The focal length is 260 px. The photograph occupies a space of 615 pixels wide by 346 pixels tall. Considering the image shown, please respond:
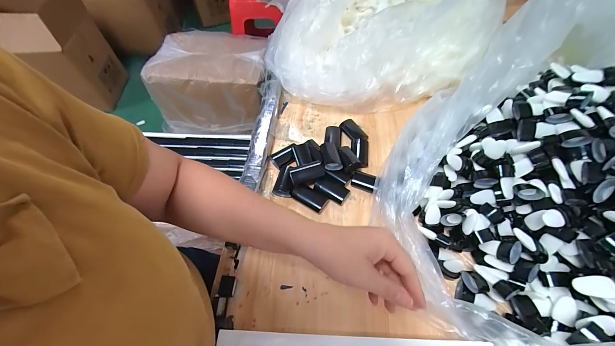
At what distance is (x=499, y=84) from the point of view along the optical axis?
427mm

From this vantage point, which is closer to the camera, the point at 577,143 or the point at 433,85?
the point at 577,143

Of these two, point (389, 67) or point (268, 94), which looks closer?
point (389, 67)

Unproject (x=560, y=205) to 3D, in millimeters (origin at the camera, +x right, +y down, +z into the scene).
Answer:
(344, 44, 355)

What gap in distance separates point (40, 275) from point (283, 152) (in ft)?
1.314

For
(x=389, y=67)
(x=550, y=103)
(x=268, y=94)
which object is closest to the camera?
(x=550, y=103)

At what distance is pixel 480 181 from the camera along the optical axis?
41.4 cm

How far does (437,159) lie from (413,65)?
0.264 m

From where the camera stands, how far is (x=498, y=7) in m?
0.603

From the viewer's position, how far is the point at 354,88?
511 millimetres

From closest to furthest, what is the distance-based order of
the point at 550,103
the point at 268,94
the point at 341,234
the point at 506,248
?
the point at 341,234
the point at 506,248
the point at 550,103
the point at 268,94

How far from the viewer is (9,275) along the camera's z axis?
0.125 meters

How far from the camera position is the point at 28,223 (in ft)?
0.459

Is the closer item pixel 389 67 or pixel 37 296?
pixel 37 296

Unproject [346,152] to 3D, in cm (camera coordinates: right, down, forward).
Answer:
(7.5, -4.0, 50.2)

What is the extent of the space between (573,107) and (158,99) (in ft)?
4.671

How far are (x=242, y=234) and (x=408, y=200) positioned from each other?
0.816 feet

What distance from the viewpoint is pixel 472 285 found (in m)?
0.353

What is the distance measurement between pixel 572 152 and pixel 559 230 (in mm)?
122

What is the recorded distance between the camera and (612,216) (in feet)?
1.030

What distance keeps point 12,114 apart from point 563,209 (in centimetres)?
56.6

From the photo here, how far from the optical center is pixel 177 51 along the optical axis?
126.6 centimetres

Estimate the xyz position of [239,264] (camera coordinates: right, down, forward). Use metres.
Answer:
(-0.104, 0.139, 0.398)
